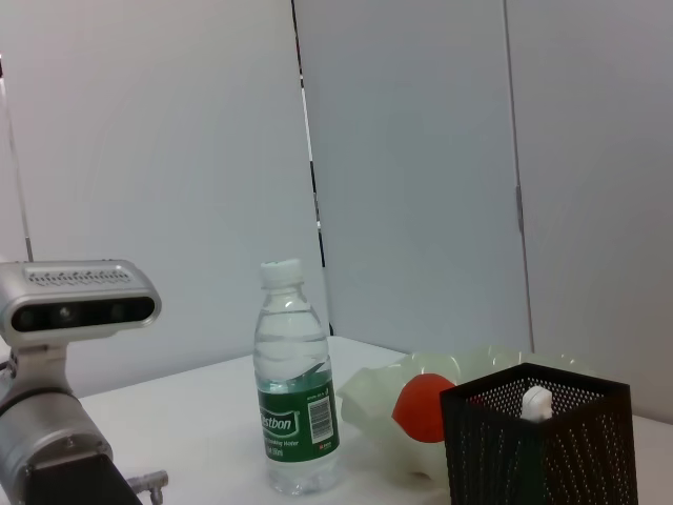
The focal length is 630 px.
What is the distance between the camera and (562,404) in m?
0.375

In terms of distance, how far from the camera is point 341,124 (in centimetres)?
91.6

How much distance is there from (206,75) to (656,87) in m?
0.614

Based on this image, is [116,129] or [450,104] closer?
[450,104]

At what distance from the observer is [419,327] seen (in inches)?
32.96

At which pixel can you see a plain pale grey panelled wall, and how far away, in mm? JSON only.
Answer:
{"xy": [410, 158], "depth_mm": 796}

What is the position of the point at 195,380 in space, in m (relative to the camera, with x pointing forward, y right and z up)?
(0.854, -0.198, -0.169)

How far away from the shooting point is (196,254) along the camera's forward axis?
0.923m

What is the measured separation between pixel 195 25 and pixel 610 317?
0.674 m

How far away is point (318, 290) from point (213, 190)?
23.0cm

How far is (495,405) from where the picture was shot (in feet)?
1.249

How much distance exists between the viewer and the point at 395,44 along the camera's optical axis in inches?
30.98

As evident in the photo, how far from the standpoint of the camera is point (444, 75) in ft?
2.377

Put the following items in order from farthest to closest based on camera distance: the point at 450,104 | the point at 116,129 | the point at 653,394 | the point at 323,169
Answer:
the point at 323,169
the point at 116,129
the point at 450,104
the point at 653,394

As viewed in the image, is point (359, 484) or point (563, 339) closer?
point (359, 484)

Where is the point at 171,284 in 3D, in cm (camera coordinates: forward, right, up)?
(90.9, -24.4, -4.3)

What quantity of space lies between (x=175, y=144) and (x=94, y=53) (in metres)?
0.153

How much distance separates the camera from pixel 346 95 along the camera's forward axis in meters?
0.894
